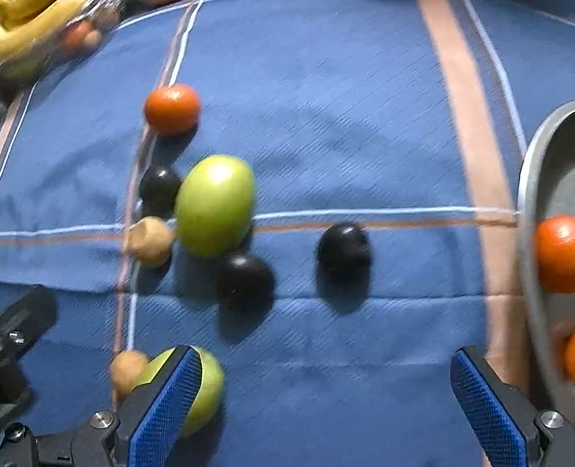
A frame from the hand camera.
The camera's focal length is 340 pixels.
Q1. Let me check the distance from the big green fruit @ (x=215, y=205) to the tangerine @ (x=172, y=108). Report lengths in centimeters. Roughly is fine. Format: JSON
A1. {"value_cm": 8}

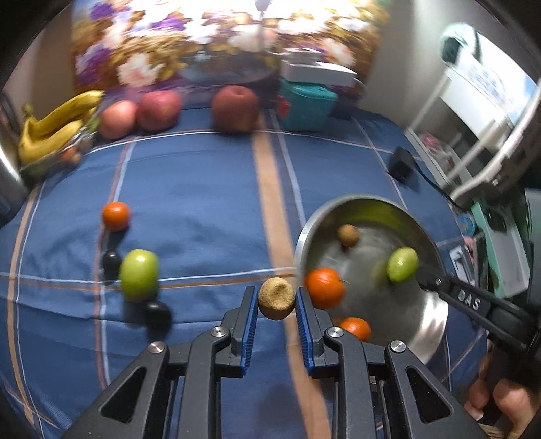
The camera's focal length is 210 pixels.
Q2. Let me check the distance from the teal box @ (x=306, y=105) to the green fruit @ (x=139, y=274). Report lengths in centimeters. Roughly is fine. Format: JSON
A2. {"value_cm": 32}

